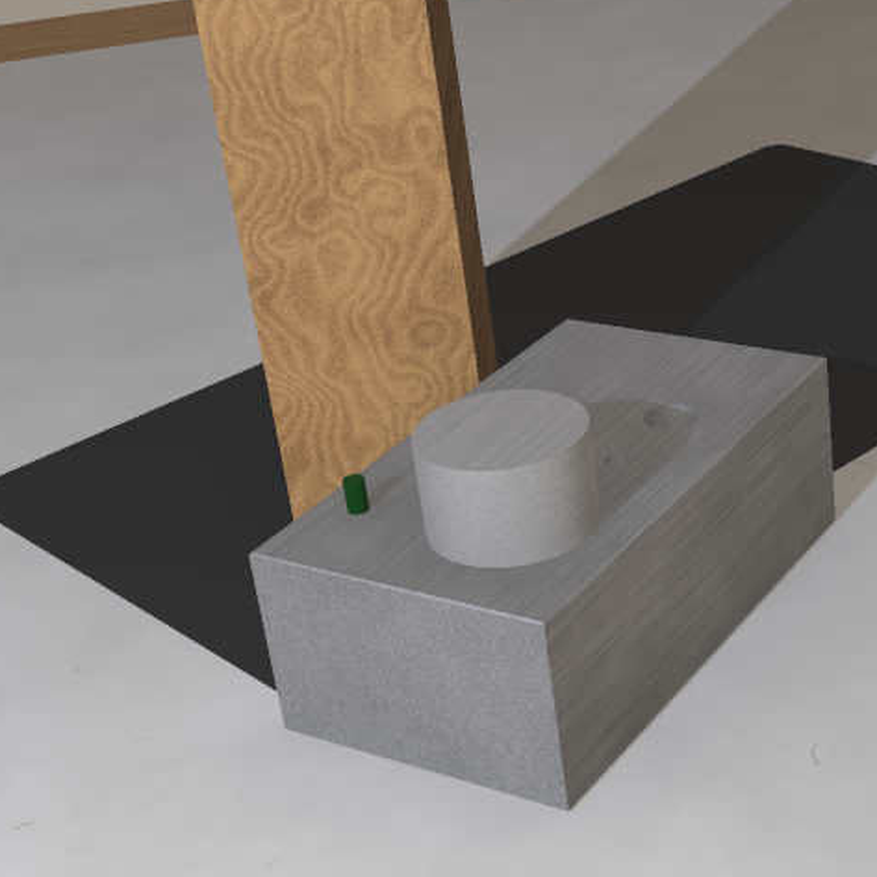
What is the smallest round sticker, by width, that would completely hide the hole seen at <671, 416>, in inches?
0.6 inches
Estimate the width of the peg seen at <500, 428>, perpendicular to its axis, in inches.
1.6 inches
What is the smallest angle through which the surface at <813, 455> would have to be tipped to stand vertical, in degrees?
0°
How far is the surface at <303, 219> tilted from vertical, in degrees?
0°
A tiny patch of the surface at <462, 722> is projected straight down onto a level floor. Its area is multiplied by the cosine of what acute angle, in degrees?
90°
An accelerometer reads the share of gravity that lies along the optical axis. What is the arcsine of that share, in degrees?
26°
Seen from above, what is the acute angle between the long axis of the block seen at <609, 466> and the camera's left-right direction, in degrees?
55°
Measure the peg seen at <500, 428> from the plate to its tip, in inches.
1.0 inches
